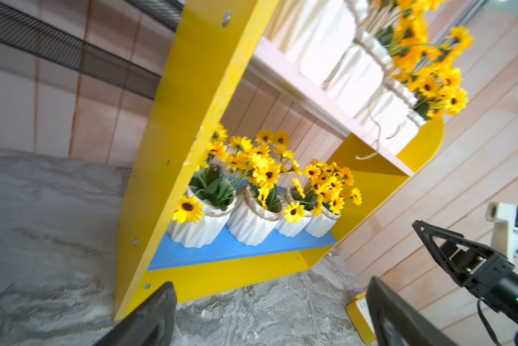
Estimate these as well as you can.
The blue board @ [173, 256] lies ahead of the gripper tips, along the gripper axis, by 13 centimeters.
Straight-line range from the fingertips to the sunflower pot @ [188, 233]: 21 centimeters.
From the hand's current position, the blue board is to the left.
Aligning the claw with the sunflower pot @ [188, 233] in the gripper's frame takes 12 centimeters left and 10 centimeters down.
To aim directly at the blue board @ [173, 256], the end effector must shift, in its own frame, down.
